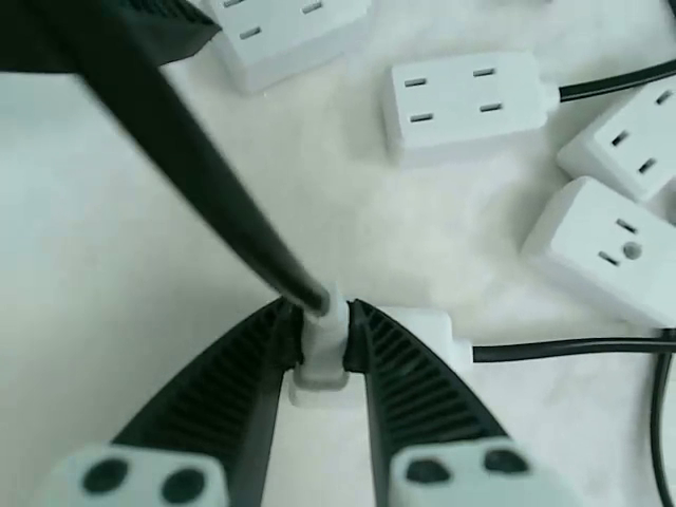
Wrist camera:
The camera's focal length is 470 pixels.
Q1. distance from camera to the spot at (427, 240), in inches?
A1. 6.4in.

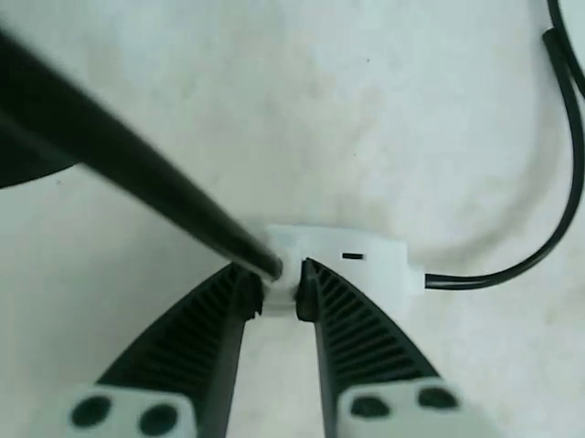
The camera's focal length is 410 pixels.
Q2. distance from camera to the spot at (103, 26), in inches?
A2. 5.5in.

